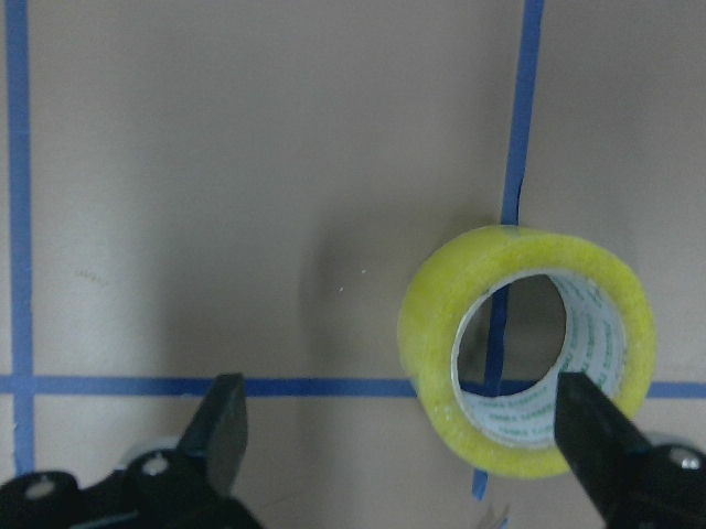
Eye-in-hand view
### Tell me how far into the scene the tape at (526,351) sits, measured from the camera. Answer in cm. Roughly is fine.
28

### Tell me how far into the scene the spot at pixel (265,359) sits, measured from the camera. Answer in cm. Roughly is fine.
27

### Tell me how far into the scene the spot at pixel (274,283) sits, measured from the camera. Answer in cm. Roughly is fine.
26

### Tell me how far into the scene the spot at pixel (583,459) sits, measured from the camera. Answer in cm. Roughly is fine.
13

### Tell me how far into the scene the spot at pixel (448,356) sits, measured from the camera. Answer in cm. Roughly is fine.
22

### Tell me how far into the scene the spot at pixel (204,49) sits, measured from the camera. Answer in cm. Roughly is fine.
24

